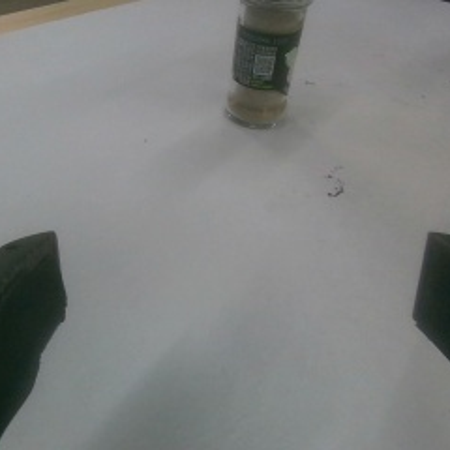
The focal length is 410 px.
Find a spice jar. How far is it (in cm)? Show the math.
Position in the image: (259, 66)
Opposite edges: (235, 57), (292, 65)
Apparent size = √((292 − 235)² + (65 − 57)²) = 58 px
Real size ≈ 3.4 cm
Depth = focal length × real size / apparent size = 410 × 3.4 / 58 = 24.0 cm
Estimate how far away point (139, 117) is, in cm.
26.4
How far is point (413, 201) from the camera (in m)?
0.221
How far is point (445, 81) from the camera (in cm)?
33.2
